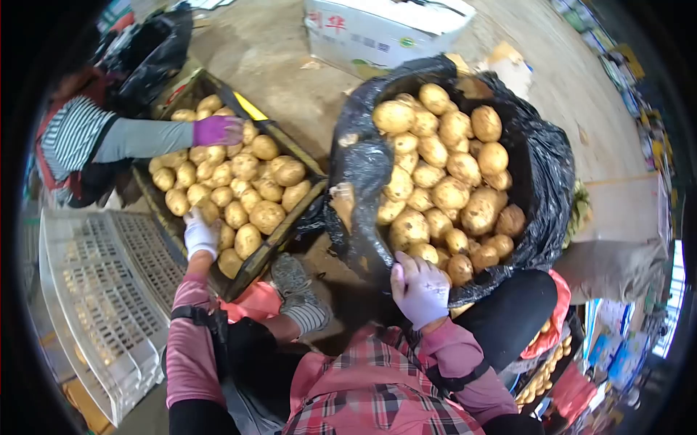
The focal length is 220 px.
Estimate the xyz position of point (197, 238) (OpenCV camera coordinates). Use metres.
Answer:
(-0.353, 0.009, 0.398)

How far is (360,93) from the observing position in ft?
1.11

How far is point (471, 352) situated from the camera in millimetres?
308

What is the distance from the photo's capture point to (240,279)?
1.529 feet

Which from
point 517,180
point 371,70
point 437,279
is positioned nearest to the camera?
point 437,279

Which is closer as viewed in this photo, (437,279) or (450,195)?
(437,279)

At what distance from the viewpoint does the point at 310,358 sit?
42.1 centimetres

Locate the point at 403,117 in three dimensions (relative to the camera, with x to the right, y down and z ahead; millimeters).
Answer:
(88, -232, 393)

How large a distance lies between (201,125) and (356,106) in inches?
15.78

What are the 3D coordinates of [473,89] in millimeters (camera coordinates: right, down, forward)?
(262, -333, 381)

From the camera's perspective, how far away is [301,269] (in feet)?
2.15

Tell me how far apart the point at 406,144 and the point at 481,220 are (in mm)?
260

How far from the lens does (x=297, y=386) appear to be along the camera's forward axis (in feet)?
1.15

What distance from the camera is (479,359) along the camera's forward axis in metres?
0.30

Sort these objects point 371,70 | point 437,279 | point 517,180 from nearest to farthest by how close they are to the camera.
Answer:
point 437,279 < point 517,180 < point 371,70

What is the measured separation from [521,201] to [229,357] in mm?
717

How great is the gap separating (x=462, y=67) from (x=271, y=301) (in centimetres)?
82.4

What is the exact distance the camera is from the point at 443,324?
0.34 metres

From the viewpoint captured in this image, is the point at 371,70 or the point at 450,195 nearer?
the point at 450,195

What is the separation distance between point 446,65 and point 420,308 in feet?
1.55

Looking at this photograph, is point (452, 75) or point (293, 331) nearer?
point (452, 75)

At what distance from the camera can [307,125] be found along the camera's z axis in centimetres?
67.1

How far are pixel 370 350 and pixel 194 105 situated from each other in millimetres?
873
